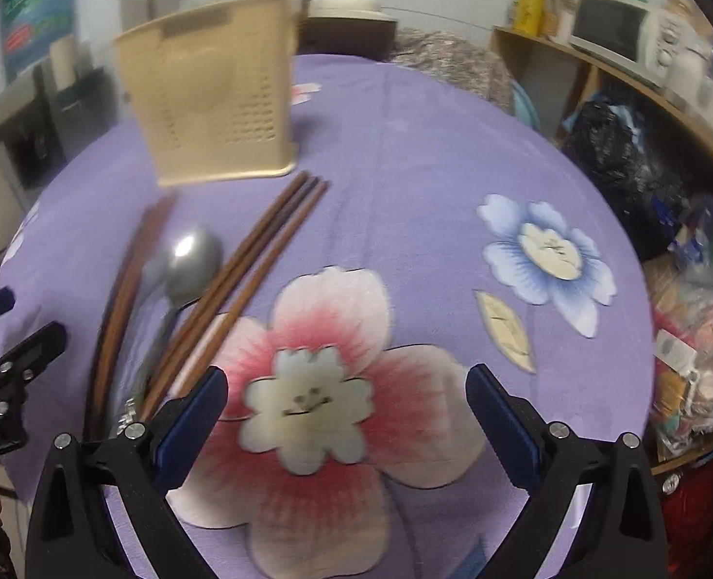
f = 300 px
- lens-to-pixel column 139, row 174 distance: 0.234 meters.
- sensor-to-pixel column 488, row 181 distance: 0.254 meters.
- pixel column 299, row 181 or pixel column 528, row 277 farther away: Pixel column 299, row 181.
